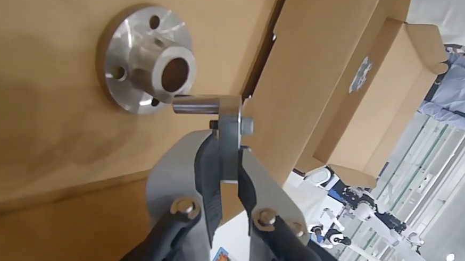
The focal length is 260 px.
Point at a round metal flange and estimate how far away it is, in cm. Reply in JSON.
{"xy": [149, 65], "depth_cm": 11.8}
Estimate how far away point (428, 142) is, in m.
4.285
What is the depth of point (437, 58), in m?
0.543
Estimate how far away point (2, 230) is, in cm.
11.0
